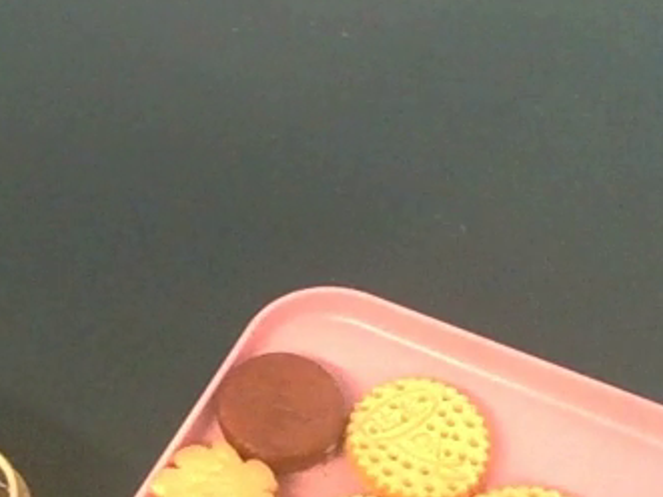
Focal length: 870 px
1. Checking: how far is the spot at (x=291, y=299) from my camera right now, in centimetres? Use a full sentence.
Along the camera's viewing axis, the spot at (x=291, y=299) is 34.3 centimetres out.
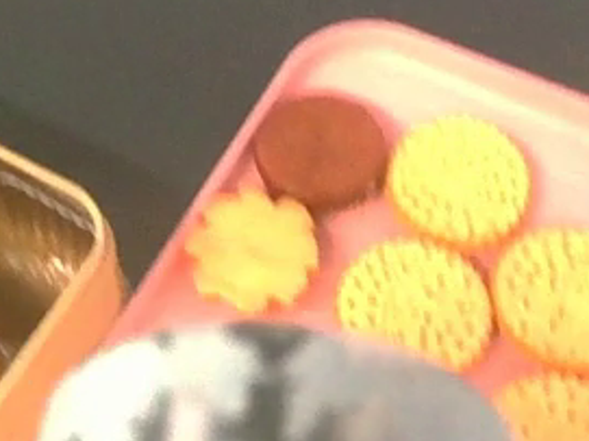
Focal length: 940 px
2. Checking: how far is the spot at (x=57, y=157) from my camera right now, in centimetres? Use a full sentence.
Along the camera's viewing axis, the spot at (x=57, y=157) is 33.7 centimetres out.
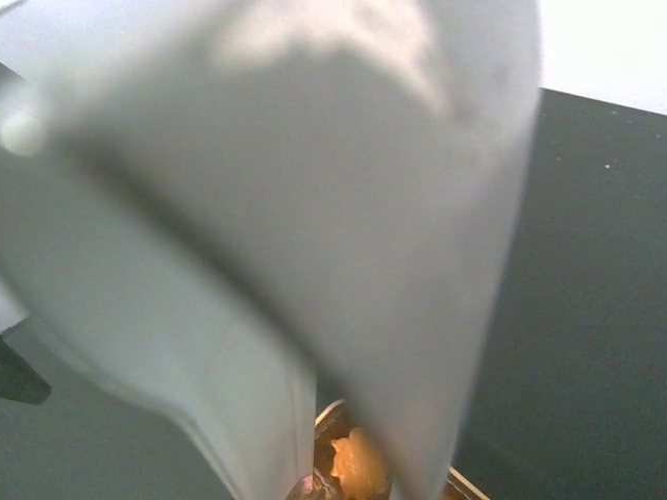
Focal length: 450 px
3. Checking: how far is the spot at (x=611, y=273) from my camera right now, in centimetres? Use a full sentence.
Along the camera's viewing axis, the spot at (x=611, y=273) is 35.0 centimetres out.
